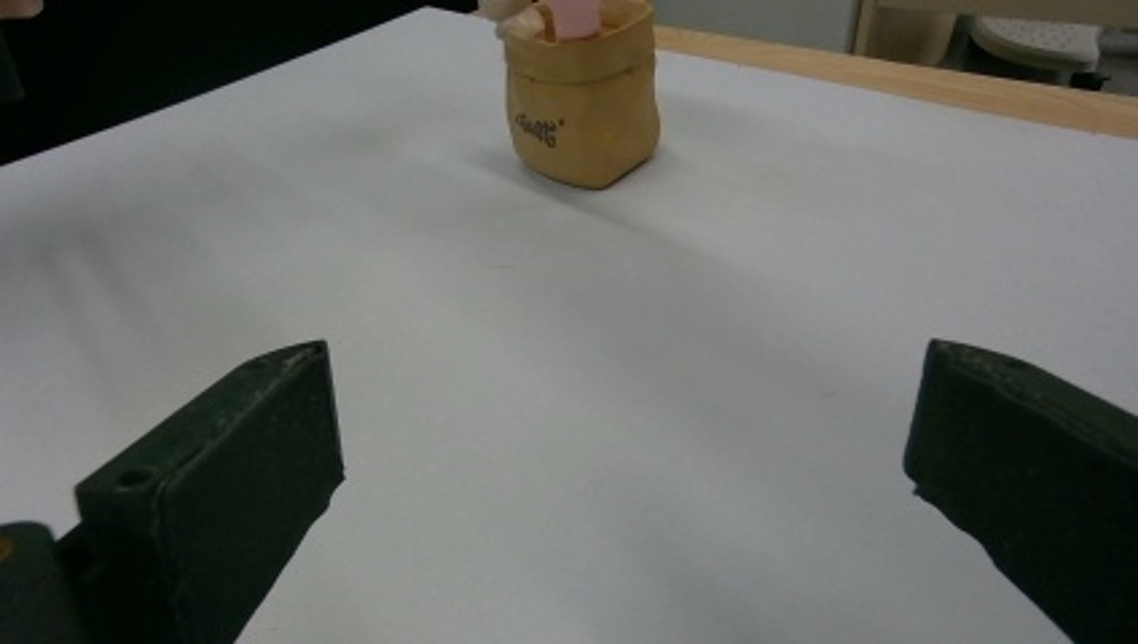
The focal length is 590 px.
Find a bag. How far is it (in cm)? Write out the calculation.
Location: (583, 114)
Opposite edges: (507, 102), (652, 92)
Size in the image = sqrt((652 - 507)^2 + (102 - 92)^2) = 145 px
Physical size: about 7.5 cm
Distance from the camera = focal length * physical size / size in the image = 590 * 7.5 / 145 = 30.5 cm
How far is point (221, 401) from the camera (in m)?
0.070
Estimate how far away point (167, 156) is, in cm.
43.7
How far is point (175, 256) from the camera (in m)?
0.327
